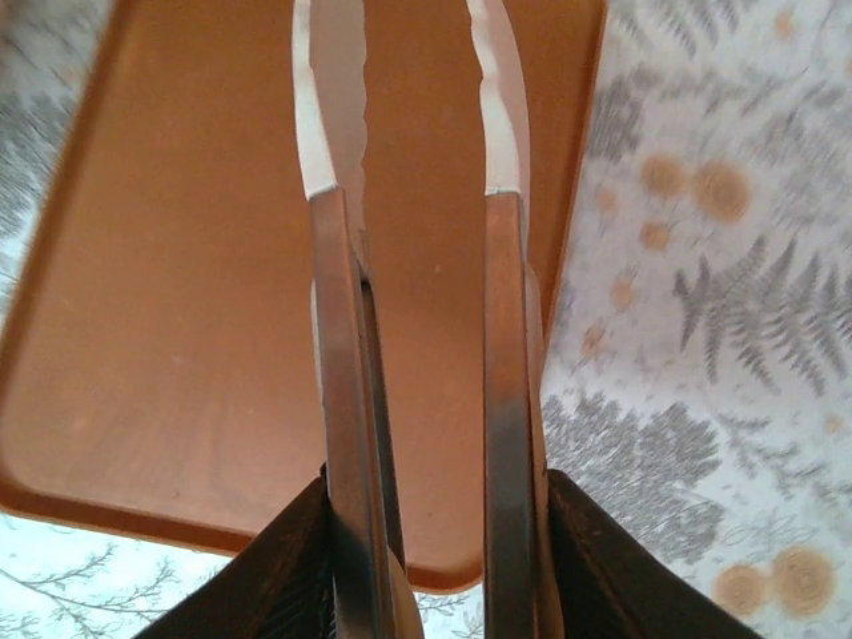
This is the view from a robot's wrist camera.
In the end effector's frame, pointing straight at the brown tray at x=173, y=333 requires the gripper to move down.
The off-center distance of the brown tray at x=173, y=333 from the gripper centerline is 13 cm left.
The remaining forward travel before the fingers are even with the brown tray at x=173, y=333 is 16 cm.
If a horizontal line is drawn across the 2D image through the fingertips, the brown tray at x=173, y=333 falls above it.
